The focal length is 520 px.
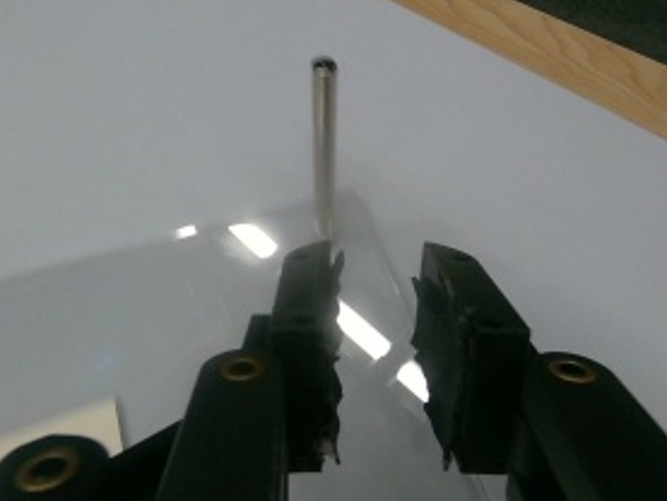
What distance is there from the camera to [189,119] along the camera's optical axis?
214 mm

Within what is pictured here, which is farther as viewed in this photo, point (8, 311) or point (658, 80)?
point (658, 80)

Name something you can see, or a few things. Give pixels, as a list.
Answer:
- standing pin (328, 145)

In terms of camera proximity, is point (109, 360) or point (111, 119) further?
point (111, 119)

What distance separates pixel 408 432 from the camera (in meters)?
0.14

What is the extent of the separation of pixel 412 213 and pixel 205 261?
0.07m

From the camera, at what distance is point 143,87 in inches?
8.86

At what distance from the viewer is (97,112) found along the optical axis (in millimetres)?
217

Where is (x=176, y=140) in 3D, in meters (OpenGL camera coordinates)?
(-0.062, 0.043, -0.207)

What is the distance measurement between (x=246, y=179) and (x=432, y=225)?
7.0cm

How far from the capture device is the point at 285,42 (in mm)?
242

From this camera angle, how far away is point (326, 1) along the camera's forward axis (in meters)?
0.26

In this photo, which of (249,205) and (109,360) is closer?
(109,360)

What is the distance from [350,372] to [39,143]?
15.5 cm

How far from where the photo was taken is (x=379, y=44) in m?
0.24

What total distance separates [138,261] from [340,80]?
0.12m

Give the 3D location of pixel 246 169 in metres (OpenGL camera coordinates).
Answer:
(-0.033, 0.030, -0.197)

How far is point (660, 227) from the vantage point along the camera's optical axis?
18.1 centimetres
